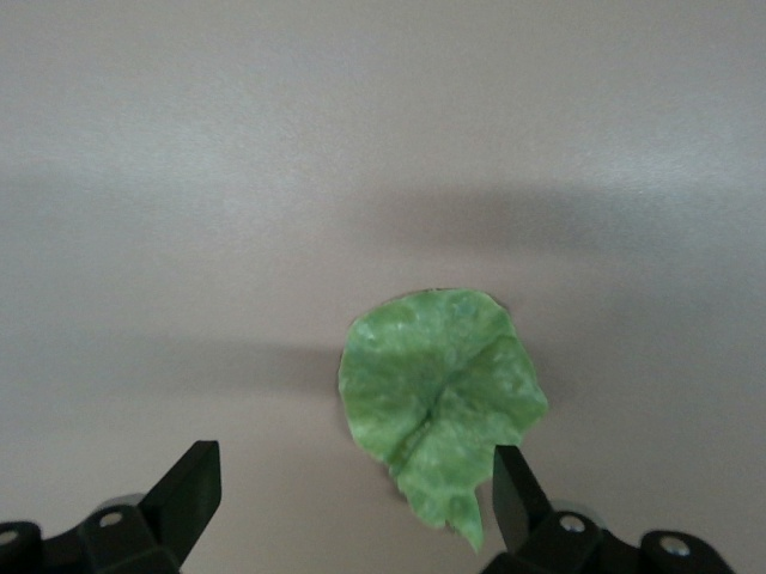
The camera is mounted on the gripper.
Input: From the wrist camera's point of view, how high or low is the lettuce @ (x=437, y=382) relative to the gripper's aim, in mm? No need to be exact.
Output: 3 up
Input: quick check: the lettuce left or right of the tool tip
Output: right
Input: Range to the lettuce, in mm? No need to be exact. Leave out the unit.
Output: 261
